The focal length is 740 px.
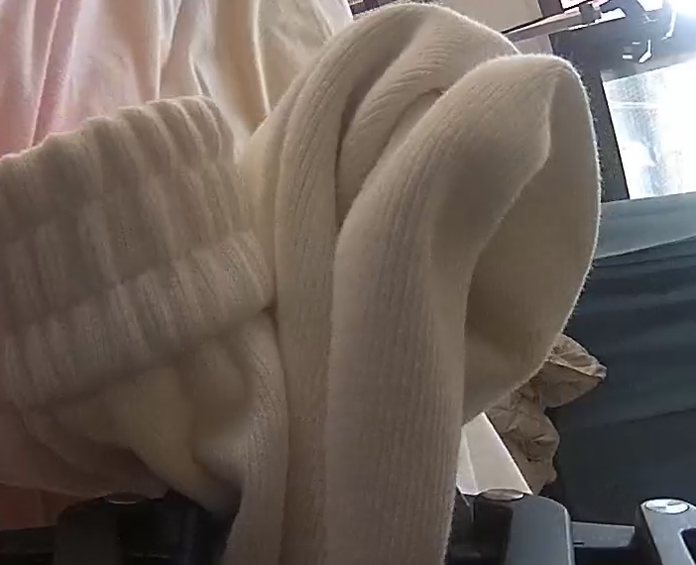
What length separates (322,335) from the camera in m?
0.10

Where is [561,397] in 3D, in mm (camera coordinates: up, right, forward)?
(-230, 430, 1441)

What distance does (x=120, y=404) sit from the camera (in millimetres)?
101

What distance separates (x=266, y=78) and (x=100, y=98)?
0.15m

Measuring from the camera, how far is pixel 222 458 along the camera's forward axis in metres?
0.10

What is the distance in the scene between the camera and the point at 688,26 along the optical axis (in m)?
1.63

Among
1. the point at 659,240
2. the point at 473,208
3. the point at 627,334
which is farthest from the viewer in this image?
the point at 627,334

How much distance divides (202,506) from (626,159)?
190.3cm

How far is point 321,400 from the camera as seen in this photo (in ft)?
0.33

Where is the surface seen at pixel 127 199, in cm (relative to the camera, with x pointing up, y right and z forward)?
(1.2, -3.0, 10.0)

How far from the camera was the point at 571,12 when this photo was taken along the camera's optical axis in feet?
4.11

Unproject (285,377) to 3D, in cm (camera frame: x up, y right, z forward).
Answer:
(-1.3, -0.9, 10.4)

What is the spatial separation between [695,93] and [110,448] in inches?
76.05

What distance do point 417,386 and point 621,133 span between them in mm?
1885

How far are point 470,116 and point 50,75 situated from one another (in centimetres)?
19.2

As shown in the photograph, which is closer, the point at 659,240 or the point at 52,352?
the point at 52,352

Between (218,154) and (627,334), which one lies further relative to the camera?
(627,334)

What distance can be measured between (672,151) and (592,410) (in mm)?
707

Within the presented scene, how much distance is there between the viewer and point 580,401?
1858 millimetres

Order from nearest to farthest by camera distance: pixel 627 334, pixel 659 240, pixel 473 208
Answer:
pixel 473 208 → pixel 659 240 → pixel 627 334

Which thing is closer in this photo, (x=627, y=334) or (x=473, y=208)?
(x=473, y=208)

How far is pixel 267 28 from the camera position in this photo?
412mm

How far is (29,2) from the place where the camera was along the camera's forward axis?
0.747 feet
